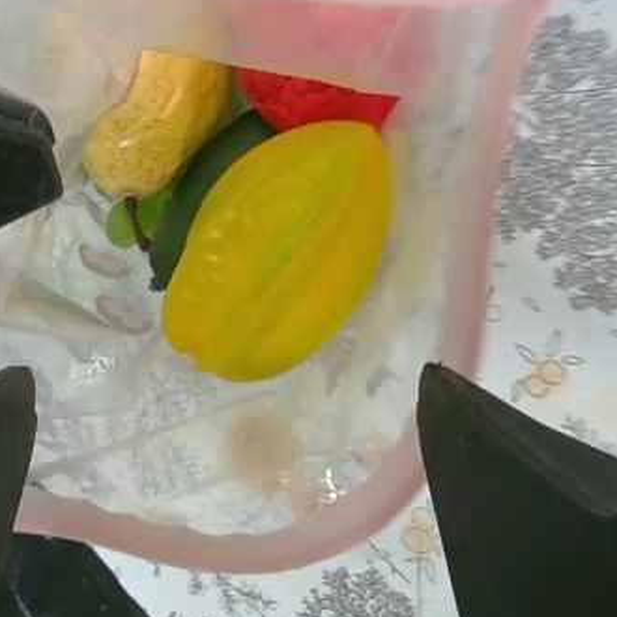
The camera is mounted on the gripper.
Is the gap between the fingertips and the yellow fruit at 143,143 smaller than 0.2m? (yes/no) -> yes
